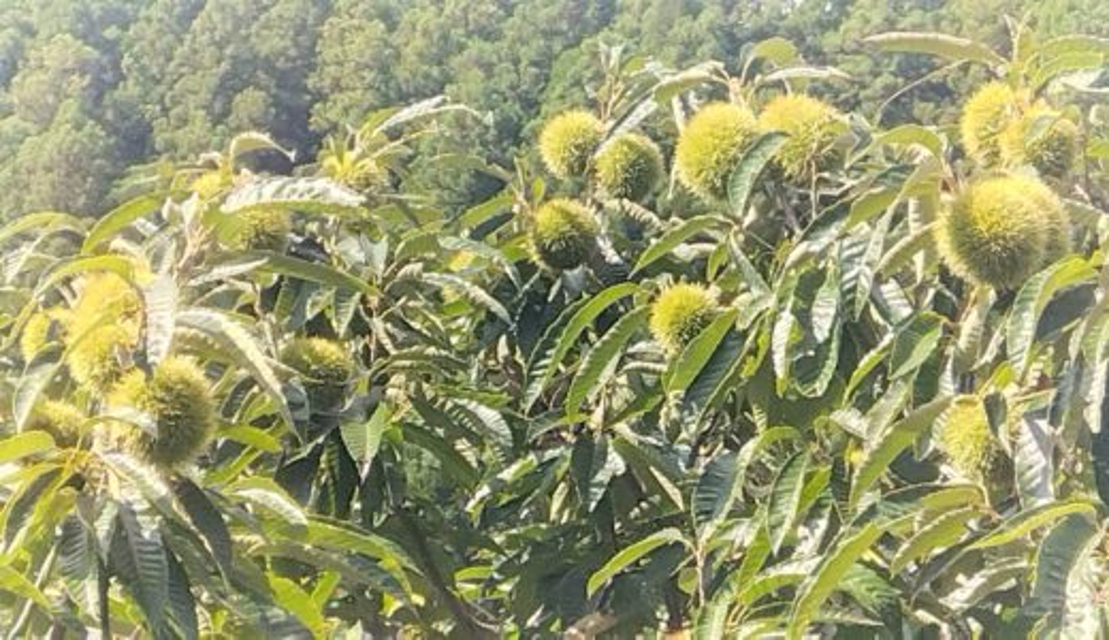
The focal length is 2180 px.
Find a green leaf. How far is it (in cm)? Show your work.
Location: (937, 45)
Edge pixels: (864, 39), (1003, 58)
Span in pixels = √((1003 − 864)² + (58 − 39)²) = 140 px
Actual span ≈ 10.3 cm
Depth = focal length × actual span ÷ span in pixels = 2180 × 10.3 ÷ 140 = 160.4 cm
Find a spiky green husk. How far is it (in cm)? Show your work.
Location: (999, 231)
Edge pixels: (947, 263), (1054, 197)
Span in pixels = √((1054 − 947)² + (263 − 197)²) = 126 px
Actual span ≈ 8.5 cm
Depth = focal length × actual span ÷ span in pixels = 2180 × 8.5 ÷ 126 = 147.1 cm
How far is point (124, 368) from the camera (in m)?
1.43
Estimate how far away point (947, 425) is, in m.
1.50
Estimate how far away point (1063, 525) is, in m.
1.32
